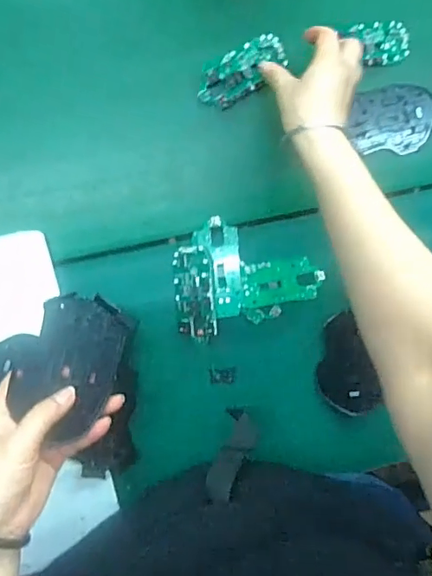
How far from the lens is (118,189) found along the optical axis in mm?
512

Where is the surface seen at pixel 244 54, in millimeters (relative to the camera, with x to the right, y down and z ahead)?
(29, -240, 492)

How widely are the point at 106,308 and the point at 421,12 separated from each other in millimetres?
466

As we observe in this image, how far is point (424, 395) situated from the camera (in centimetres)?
31.5

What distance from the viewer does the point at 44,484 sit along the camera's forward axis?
391 mm

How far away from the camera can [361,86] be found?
511 millimetres

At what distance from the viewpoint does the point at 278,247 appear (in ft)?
1.673

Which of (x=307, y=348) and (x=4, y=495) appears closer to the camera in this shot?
(x=4, y=495)

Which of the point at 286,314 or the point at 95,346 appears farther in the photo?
the point at 286,314

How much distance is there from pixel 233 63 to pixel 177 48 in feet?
0.383

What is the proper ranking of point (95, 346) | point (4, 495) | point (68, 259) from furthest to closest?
point (68, 259)
point (95, 346)
point (4, 495)

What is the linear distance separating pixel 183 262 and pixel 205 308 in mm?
52

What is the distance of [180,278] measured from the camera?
502 millimetres

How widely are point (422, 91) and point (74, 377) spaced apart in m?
0.466

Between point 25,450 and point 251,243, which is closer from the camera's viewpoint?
point 25,450

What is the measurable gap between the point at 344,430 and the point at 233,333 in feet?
0.538

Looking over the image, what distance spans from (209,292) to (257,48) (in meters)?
0.257

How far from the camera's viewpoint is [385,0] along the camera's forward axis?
1.720 feet

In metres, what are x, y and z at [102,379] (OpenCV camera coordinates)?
(-0.092, 0.074, 0.408)

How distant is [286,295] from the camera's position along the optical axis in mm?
507

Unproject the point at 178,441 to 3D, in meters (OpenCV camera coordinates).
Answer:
(-0.039, 0.161, 0.533)

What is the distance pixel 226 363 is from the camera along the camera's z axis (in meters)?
0.528

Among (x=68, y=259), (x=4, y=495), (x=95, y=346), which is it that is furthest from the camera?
(x=68, y=259)
